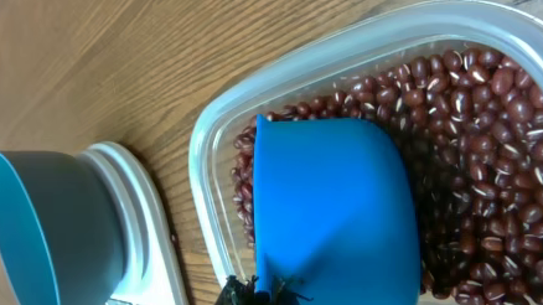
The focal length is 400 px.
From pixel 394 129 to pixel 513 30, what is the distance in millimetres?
58

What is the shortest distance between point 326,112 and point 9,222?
374 millimetres

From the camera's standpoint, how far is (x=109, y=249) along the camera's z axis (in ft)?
1.045

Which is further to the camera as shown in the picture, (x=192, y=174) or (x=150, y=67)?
(x=150, y=67)

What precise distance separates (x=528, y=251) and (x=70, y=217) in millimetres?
286

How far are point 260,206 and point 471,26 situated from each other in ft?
0.245

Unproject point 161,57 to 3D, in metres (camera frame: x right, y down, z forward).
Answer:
(-0.087, -0.076, 0.320)

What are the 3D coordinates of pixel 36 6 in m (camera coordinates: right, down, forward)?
(-0.282, -0.175, 0.478)

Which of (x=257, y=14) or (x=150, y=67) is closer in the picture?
(x=257, y=14)

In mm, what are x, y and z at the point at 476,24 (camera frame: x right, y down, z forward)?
(52, -33, 102)

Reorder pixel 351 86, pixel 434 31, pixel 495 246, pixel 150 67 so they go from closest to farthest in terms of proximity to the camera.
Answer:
pixel 434 31, pixel 495 246, pixel 351 86, pixel 150 67

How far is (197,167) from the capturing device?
0.191m

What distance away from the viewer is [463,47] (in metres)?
0.129

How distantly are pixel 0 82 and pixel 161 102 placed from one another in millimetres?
461

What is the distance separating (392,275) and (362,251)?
1.1 centimetres

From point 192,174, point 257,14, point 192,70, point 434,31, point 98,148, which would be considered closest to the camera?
point 434,31

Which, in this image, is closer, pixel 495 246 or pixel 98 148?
pixel 495 246

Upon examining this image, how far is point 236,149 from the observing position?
19.1 cm

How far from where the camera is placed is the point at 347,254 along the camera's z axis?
11.4 cm

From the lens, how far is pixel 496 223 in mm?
133

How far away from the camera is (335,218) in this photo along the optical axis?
4.64 inches

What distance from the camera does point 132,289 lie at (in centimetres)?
36.2

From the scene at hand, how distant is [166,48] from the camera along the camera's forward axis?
314mm
